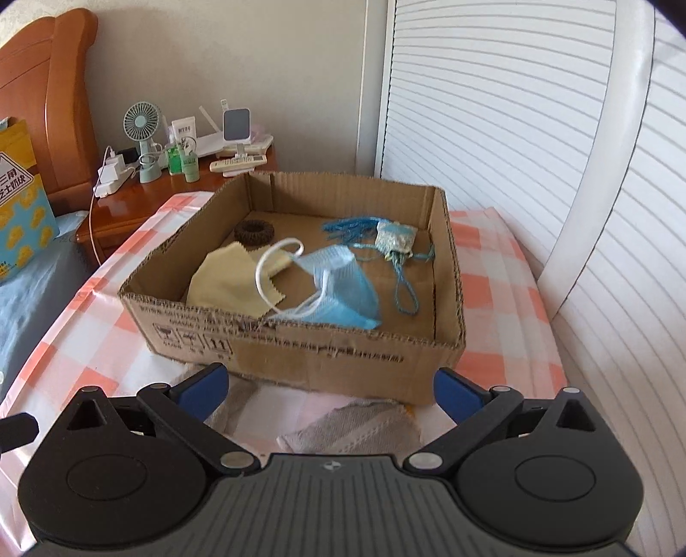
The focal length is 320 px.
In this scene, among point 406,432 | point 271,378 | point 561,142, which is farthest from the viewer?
point 561,142

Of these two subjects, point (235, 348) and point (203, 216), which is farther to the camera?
point (203, 216)

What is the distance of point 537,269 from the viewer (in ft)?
1.293

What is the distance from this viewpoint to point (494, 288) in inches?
12.86

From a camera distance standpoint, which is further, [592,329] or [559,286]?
[559,286]

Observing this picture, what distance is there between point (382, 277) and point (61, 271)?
2.135ft

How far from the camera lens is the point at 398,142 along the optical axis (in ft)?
2.642

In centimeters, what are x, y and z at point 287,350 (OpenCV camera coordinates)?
(-2.8, 3.6, 20.4)

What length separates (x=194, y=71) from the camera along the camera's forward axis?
0.688 metres

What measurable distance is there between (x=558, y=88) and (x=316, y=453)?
485mm

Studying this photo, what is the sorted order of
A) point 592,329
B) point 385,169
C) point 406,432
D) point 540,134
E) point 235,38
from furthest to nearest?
point 385,169 → point 235,38 → point 540,134 → point 592,329 → point 406,432

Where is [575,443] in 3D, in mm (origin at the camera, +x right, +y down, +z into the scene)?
(56, 34, 51)

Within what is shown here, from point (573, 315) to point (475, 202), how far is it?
297 mm

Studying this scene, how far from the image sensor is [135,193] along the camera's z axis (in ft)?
2.106

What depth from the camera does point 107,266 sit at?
1.159ft

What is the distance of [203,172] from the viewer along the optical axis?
0.698 metres

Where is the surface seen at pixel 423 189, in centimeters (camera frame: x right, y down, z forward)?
(11.1, -12.6, 35.9)

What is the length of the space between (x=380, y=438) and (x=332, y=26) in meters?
0.990

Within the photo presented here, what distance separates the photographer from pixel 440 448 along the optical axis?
6.1 centimetres

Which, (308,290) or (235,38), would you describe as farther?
(235,38)

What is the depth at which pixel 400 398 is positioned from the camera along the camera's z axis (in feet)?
0.725

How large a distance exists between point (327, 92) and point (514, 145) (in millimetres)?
647

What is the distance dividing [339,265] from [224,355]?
112 millimetres
